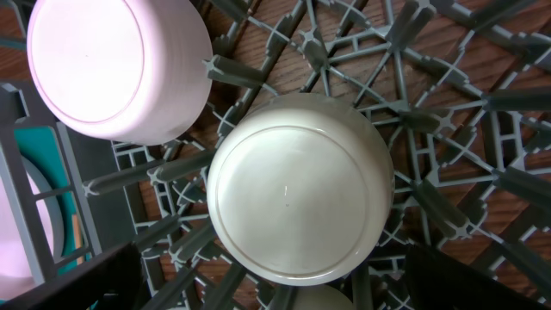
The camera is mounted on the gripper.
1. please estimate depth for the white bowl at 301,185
~5.5 inches
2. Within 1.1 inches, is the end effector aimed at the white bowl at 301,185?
yep
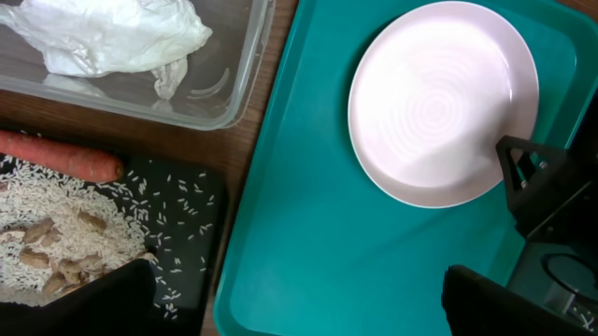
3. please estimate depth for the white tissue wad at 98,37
~8.6 inches
